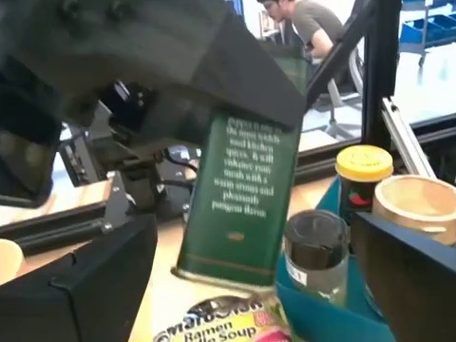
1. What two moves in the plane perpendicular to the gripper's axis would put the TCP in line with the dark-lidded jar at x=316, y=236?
4.8 centimeters right, 5.7 centimeters down
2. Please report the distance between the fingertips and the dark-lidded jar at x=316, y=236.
11.4 centimeters
